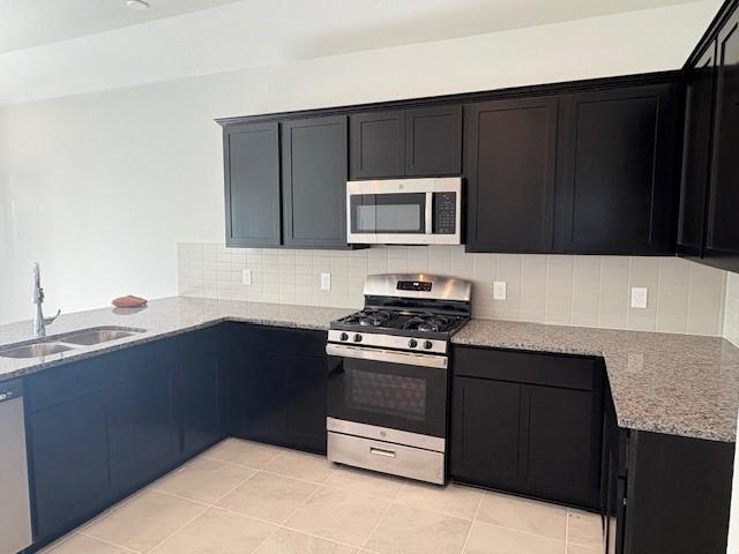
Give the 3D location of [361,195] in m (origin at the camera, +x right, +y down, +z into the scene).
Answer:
(-0.05, -0.52, 3.08)

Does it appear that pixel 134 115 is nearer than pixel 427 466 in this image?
No

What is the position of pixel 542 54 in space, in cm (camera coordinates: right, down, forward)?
(106, -136, 296)

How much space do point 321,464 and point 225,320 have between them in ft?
3.77

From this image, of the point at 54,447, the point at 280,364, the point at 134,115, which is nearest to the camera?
the point at 54,447

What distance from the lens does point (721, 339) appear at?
266 centimetres

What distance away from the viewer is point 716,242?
1.78 m

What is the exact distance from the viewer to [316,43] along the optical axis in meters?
3.43

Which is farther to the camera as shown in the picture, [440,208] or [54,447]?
[440,208]

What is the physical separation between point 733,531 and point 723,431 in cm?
80

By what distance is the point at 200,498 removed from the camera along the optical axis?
2730mm

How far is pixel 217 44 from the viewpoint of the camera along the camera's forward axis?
3.67 metres

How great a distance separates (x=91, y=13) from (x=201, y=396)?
280cm

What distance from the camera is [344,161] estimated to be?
314 centimetres

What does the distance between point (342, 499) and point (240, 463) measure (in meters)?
0.80

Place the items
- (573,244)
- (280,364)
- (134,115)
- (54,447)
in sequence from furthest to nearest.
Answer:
(134,115)
(280,364)
(573,244)
(54,447)

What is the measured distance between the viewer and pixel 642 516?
157 cm

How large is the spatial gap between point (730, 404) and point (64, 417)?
9.11 feet

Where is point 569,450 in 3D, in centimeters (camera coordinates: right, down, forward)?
(104, 90, 252)

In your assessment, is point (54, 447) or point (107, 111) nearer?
point (54, 447)

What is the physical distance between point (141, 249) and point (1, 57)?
6.92 ft

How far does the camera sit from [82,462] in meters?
2.40

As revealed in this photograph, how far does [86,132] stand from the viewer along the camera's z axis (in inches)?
177
